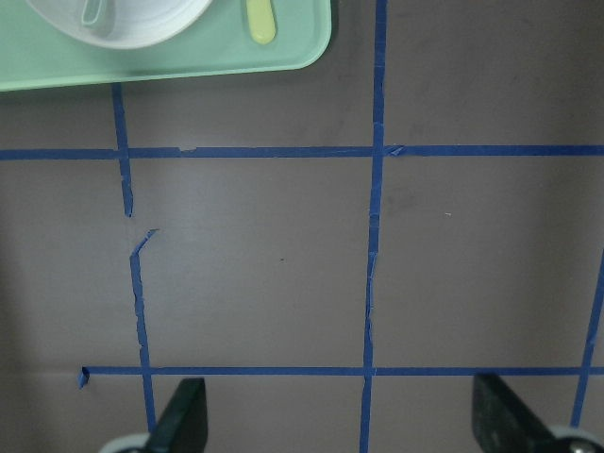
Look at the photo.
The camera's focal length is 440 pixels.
Where do I need to move, side to side and up and down, to be pointing at the tray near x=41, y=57? -> left by 253 millimetres / up by 188 millimetres
How far away along the pointing direction is the tray from the gripper fingertips? -> about 254 millimetres
